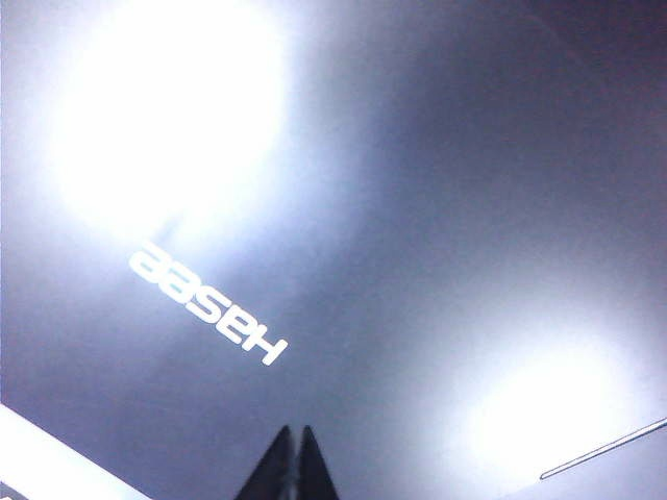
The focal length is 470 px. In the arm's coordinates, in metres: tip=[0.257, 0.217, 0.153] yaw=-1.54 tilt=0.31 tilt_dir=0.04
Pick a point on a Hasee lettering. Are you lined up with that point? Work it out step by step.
Hasee lettering: pixel (208, 304)
Where the gripper would land: (311, 344)
Offset right in the image ≈ -0.030 m
Offset up in the image ≈ 0.011 m
Image right, in the arm's axes = (cos(yaw), sin(yaw)) = (cos(-1.54), sin(-1.54)) = (0.031, -1.000)
Image up, in the arm's axes = (-sin(yaw), cos(yaw)) = (1.000, 0.031)
Move = offset right * image right + offset up * image up = -0.030 * (0.031, -1.000) + 0.011 * (1.000, 0.031) = (0.010, 0.030) m
Target = tip + move = (0.257, 0.217) + (0.010, 0.030) = (0.267, 0.247) m
Length of the move = sqrt(0.010^2 + 0.030^2) = 0.032 m
Lined up (within 0.02 m)? 0.032 >= 0.02, so no
